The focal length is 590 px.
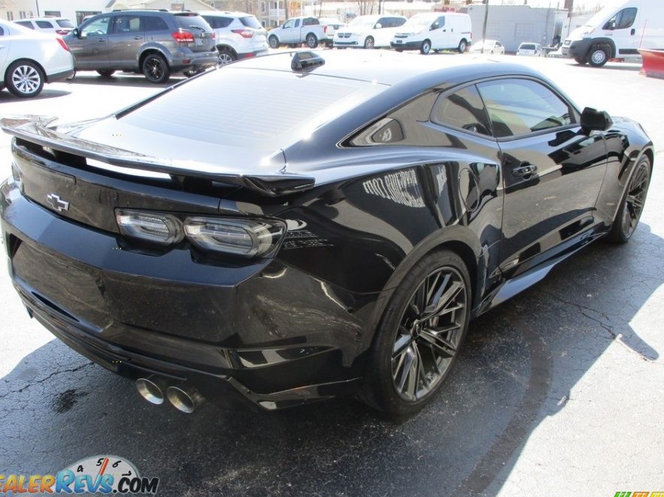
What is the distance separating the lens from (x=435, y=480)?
2.35m

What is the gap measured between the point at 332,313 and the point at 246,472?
2.57 ft

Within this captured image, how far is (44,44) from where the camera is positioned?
1201 cm

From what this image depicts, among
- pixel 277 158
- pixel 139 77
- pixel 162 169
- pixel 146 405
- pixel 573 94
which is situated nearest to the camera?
pixel 162 169

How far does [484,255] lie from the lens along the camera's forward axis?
2.97 meters

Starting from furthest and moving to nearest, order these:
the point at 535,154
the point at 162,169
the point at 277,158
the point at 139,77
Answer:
the point at 139,77 → the point at 535,154 → the point at 277,158 → the point at 162,169

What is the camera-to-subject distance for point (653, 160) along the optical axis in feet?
16.4

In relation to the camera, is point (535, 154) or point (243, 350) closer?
point (243, 350)

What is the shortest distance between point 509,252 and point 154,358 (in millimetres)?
2019

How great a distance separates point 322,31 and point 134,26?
20.9 metres

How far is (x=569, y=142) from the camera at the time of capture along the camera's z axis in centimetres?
370

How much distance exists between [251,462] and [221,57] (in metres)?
17.9

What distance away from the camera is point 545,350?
10.9ft

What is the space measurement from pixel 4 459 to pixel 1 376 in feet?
2.19

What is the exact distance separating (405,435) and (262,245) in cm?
120

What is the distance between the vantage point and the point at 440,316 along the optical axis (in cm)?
284

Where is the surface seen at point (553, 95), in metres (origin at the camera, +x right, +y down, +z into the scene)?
(1.44, -1.00, 3.88)

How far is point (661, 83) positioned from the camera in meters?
17.2

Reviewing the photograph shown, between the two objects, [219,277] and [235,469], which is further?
[235,469]

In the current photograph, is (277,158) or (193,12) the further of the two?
(193,12)

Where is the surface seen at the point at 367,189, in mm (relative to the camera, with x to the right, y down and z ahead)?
(134, -226, 2259)

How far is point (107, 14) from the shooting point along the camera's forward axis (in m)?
15.1

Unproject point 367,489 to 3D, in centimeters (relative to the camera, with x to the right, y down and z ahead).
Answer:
(14, 95, 231)
